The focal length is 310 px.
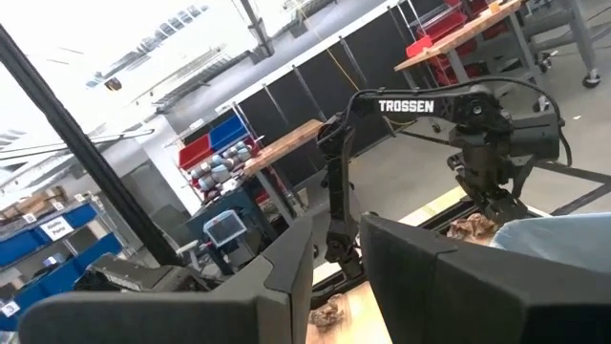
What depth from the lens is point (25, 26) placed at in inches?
113.40

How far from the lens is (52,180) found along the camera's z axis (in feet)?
13.384

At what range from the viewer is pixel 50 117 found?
25.22 inches

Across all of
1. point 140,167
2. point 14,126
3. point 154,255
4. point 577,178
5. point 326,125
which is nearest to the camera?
point 326,125

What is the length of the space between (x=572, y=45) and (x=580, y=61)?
0.649m

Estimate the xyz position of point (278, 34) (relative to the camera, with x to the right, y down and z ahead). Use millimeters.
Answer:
(-428, -2096, 4645)

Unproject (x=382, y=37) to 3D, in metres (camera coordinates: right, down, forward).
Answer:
(1.107, -1.988, 4.494)

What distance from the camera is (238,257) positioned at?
2834 mm

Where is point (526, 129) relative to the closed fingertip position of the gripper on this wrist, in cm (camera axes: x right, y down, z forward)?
(32.9, -8.7, 36.3)

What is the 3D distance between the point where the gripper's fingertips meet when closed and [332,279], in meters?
0.750

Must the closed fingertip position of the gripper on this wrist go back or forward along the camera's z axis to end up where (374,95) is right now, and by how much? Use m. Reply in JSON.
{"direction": "forward", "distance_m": 0.439}

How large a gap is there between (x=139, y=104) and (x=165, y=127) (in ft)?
1.571

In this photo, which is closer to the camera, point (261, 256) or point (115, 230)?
point (261, 256)

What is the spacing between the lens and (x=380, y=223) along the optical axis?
0.092 meters

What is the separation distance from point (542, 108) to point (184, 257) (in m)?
3.662

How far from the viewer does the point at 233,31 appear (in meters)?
4.266

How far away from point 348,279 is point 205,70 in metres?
4.530

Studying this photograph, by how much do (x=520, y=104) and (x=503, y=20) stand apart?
0.854 m

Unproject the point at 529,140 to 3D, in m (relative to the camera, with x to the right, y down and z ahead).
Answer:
(0.343, -0.051, 0.471)

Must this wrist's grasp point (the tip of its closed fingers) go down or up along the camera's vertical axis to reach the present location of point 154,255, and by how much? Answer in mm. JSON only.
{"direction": "down", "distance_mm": 173}

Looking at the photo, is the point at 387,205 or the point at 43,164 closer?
the point at 387,205

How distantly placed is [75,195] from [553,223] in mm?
4673

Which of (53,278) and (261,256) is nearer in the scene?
(261,256)

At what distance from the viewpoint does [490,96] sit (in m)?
0.464

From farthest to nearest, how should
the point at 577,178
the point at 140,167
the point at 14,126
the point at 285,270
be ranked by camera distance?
the point at 140,167 → the point at 14,126 → the point at 577,178 → the point at 285,270

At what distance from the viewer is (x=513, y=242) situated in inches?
12.22

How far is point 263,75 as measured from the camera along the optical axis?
472.6cm
